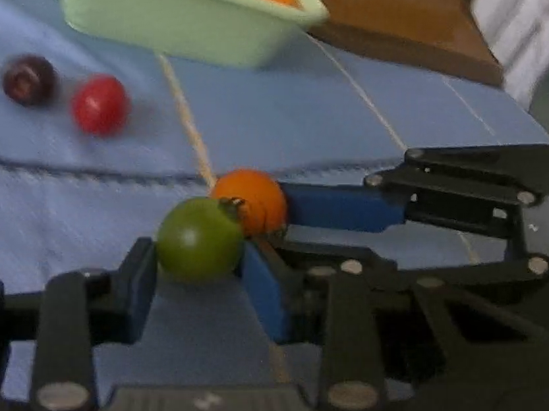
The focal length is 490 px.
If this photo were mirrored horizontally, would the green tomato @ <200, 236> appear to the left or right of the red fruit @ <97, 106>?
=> Left
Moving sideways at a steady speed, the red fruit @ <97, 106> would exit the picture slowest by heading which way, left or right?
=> Right
